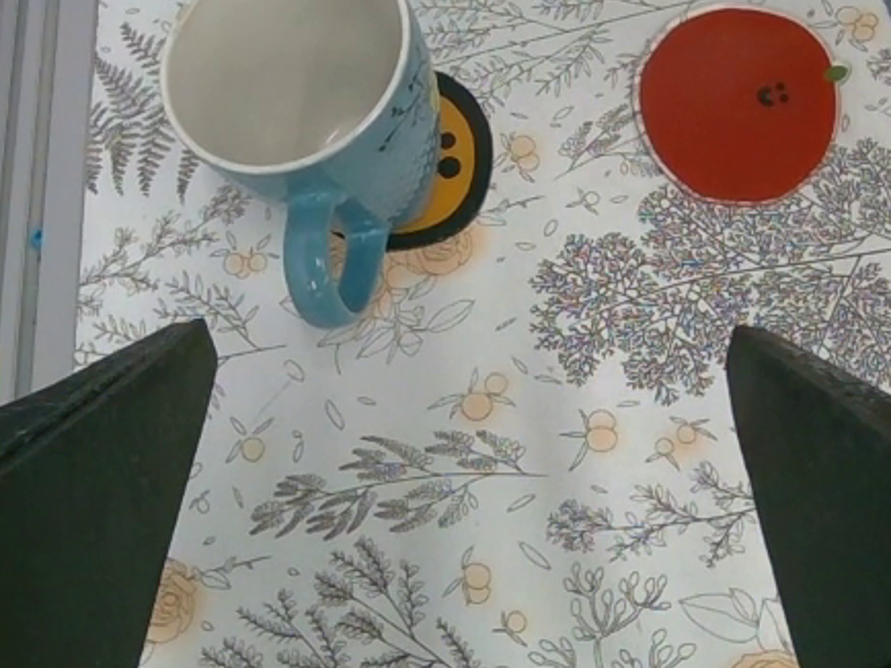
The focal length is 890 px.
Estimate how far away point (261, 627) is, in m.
0.321
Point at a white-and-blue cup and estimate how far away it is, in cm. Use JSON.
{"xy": [292, 83], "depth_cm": 33.1}
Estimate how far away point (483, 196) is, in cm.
35.9
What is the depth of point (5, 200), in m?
0.442
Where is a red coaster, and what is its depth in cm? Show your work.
Position in the image: (740, 101)
Opposite edges: (639, 104), (838, 104)
Span in pixels = 838 − 639 = 199 px
True span ≈ 7.7 cm
Depth = focal length × true span ÷ span in pixels = 890 × 7.7 ÷ 199 = 34.4 cm
